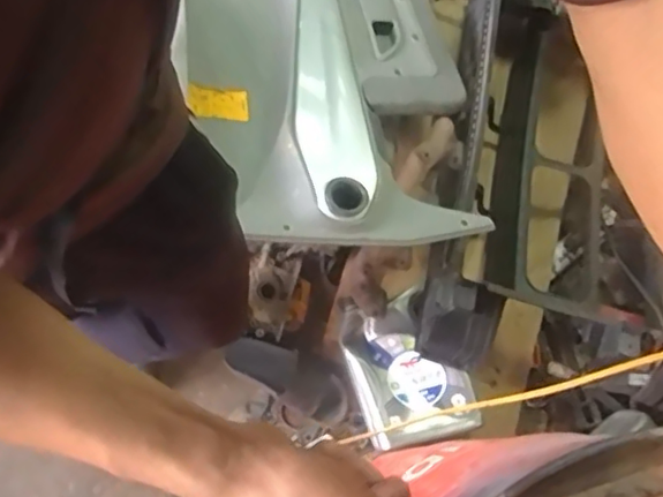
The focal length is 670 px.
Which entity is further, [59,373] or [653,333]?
[653,333]

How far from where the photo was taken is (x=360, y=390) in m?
1.35

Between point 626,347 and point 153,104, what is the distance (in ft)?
3.50

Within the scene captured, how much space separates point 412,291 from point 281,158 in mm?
441

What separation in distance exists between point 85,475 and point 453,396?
0.75 meters

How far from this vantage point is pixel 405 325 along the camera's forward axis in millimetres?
1347

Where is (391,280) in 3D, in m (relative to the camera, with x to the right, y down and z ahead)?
(0.119, 0.069, 1.410)

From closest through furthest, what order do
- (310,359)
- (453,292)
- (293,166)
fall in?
(293,166), (453,292), (310,359)

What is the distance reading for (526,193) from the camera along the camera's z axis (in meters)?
1.41

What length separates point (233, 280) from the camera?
761mm

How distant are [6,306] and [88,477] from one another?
1091 mm

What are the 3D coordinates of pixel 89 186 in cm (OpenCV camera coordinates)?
(-18.6, -4.7, 50.2)

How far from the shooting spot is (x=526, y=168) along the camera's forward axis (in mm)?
1436

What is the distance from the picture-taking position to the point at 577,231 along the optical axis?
1.50 m

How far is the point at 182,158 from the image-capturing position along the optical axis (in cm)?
60.3

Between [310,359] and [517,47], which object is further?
[517,47]

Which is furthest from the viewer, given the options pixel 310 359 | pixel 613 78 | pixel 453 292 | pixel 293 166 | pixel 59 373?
pixel 310 359

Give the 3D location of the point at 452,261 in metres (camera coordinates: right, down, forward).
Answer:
(0.211, 0.025, 1.226)

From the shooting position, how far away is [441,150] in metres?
1.33

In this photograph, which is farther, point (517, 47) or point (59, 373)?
point (517, 47)

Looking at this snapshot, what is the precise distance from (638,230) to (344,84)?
0.69 metres

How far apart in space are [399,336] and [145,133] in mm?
902

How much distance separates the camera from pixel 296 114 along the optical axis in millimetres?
1176
